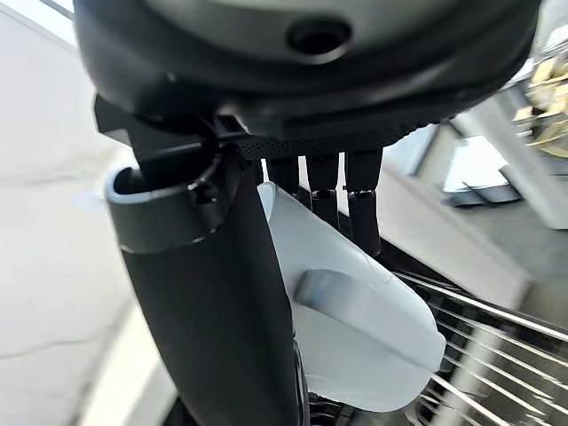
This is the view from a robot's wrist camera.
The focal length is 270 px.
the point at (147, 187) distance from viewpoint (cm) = 5.4
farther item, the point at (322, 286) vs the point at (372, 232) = point at (372, 232)
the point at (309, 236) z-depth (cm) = 9.7
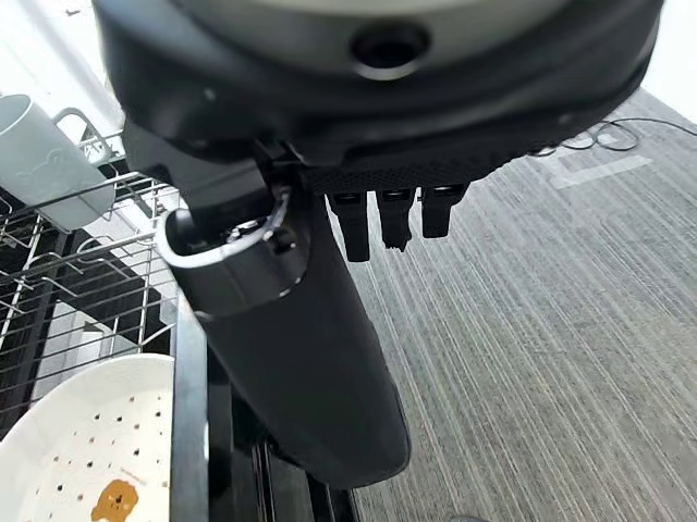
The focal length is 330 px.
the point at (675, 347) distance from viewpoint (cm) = 60.9
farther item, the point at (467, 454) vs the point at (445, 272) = point at (445, 272)
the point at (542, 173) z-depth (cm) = 91.5
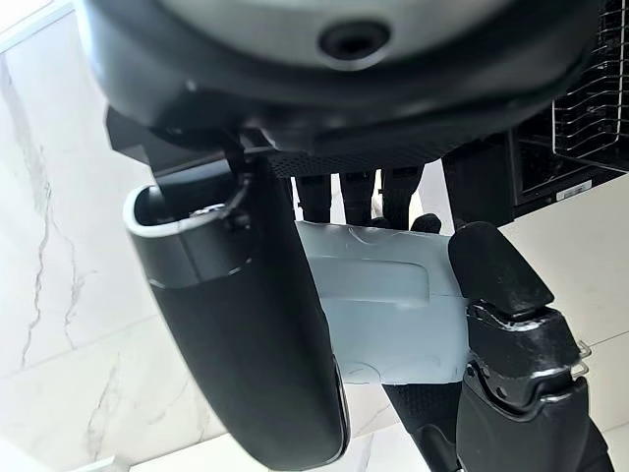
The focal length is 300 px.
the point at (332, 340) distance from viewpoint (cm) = 10.7
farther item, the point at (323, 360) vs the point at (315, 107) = point at (323, 360)
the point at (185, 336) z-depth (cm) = 6.5
